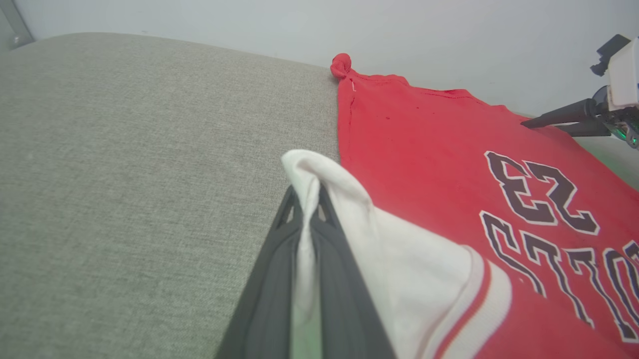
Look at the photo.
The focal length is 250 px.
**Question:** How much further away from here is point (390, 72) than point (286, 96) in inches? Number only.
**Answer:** 10.8

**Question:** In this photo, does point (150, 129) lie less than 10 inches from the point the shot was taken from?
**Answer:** Yep.

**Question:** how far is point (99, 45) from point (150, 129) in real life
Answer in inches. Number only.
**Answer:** 8.2

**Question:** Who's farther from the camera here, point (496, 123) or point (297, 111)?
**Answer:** point (496, 123)

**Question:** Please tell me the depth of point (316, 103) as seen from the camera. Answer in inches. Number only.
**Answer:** 10.1

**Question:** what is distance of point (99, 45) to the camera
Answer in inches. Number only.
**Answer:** 11.2

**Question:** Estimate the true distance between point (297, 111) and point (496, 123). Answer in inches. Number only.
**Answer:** 9.8

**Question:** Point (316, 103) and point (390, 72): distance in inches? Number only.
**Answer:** 13.8

